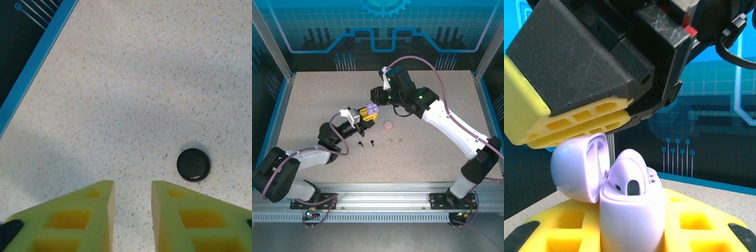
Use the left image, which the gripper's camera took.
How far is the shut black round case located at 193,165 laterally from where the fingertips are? right by 9.1 centimetres
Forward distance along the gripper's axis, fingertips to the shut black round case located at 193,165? 22.0 centimetres
